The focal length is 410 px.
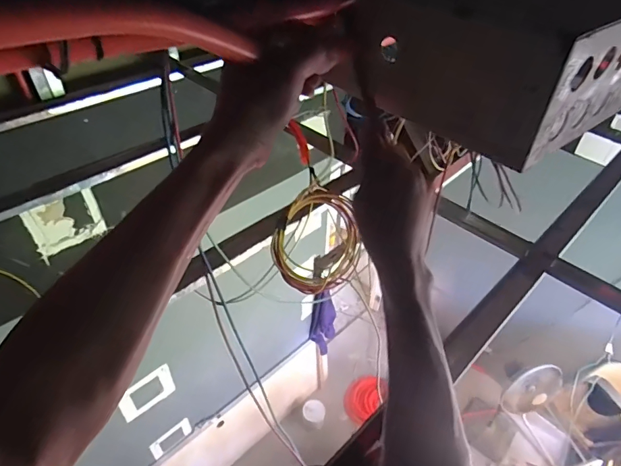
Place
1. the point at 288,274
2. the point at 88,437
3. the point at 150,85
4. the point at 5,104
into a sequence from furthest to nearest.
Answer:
the point at 150,85 > the point at 5,104 > the point at 288,274 > the point at 88,437

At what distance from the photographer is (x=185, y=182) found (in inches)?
11.86

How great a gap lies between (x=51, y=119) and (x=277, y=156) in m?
0.795

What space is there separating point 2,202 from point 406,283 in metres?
0.926

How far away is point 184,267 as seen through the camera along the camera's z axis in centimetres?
31.0

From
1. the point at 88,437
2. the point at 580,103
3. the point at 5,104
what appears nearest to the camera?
the point at 88,437

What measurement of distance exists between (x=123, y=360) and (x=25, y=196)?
777 mm

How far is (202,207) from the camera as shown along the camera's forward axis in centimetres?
30.7

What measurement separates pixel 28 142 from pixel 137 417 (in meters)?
1.700

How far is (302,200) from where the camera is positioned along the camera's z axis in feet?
2.064

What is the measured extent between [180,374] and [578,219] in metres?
2.183

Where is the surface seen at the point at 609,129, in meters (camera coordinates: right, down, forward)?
(1.701, -0.588, 2.332)

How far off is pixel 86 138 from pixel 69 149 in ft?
0.191

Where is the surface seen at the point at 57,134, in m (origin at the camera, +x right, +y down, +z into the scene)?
(-0.741, -0.287, 1.232)

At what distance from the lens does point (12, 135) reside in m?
1.155

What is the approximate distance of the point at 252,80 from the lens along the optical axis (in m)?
0.309

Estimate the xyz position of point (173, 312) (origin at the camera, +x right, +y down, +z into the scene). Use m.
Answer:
(-0.716, 0.417, 2.179)

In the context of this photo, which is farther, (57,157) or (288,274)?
(57,157)

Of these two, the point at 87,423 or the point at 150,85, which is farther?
the point at 150,85

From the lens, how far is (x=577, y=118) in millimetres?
339

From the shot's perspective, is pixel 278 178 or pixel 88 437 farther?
pixel 278 178

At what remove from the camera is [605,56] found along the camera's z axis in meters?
0.302

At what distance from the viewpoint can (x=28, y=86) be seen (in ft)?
3.762
